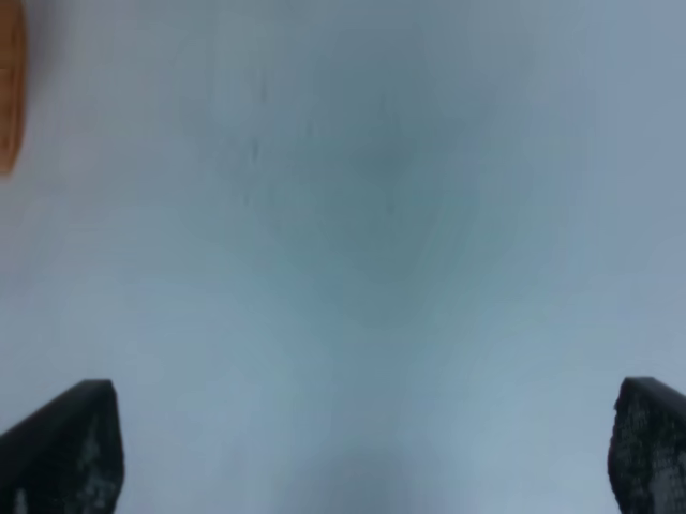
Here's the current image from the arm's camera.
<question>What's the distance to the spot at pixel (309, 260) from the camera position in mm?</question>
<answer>372mm</answer>
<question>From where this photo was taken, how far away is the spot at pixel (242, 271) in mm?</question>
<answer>375mm</answer>
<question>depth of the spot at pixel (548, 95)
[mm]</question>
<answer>355mm</answer>
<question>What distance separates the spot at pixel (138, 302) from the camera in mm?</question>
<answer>380mm</answer>
